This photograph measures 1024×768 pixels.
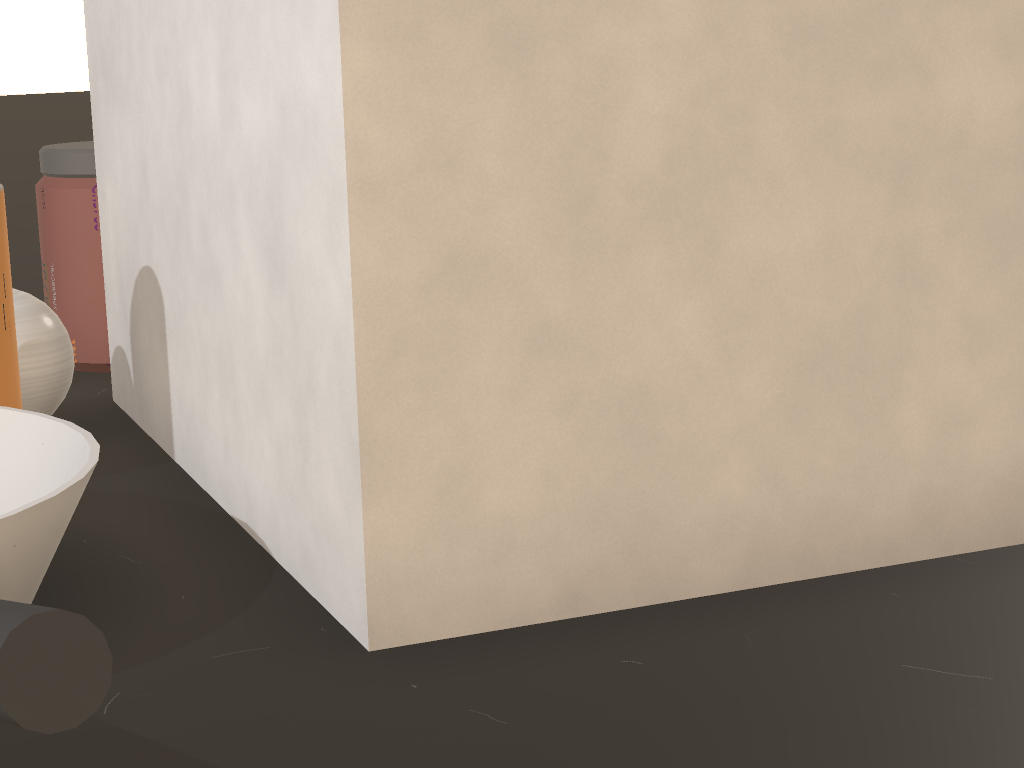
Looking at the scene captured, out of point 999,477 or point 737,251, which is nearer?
point 737,251

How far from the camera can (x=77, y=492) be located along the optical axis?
54.5 centimetres

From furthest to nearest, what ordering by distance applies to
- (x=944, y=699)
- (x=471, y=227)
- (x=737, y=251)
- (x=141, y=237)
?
(x=141, y=237) > (x=737, y=251) > (x=471, y=227) > (x=944, y=699)

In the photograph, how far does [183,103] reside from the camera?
0.667 metres

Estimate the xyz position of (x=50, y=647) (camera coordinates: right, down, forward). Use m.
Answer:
(-0.081, 0.047, 0.319)

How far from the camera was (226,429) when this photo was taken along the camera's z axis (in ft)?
2.154

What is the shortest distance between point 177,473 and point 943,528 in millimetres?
310

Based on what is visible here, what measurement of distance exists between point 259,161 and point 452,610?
0.158 m

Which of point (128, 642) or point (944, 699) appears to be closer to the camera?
point (944, 699)

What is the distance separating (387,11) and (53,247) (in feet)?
1.646

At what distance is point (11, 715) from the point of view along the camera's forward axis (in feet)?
1.033

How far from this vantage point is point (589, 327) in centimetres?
52.6

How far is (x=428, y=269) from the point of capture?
503 mm

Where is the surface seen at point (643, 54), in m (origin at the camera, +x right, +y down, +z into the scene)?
(0.038, -0.094, 0.517)

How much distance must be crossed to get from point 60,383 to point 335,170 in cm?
33.6

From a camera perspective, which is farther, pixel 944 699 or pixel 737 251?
pixel 737 251

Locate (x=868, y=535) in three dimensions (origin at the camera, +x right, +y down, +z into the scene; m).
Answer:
(0.114, 0.048, 0.576)

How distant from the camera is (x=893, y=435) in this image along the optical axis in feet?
1.881

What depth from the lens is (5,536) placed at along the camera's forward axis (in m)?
0.505

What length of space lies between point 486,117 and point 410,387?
0.078 m

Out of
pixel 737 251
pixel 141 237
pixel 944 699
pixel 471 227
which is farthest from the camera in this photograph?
pixel 141 237

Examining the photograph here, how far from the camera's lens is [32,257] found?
145.1 centimetres

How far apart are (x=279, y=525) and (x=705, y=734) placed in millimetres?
198
